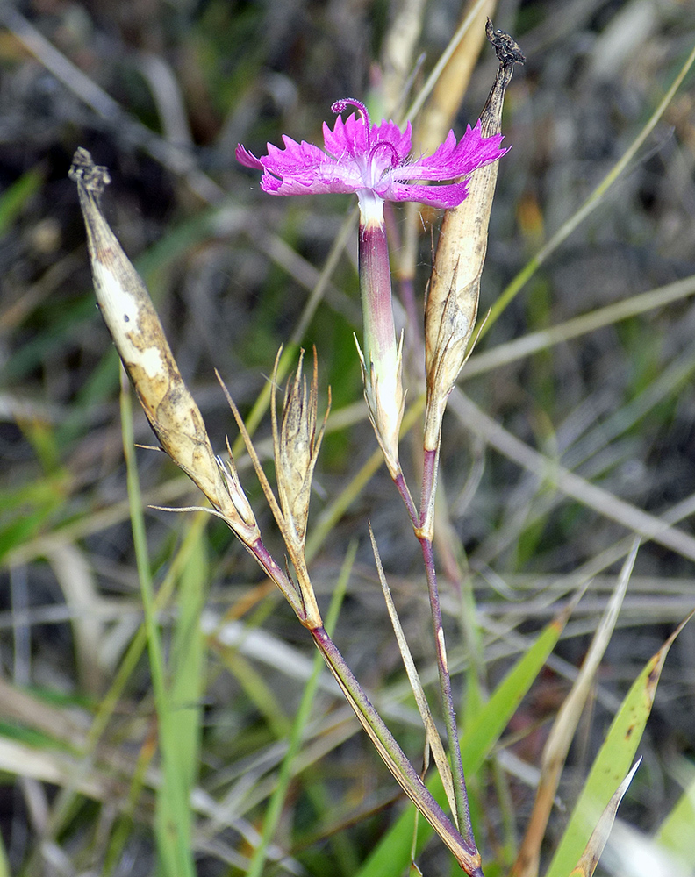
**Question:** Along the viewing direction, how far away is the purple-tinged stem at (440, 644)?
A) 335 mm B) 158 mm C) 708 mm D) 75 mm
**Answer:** D)

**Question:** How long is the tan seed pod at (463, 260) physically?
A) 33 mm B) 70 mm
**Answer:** A)

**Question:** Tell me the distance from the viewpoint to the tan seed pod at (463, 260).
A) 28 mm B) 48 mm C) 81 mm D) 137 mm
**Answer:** C)

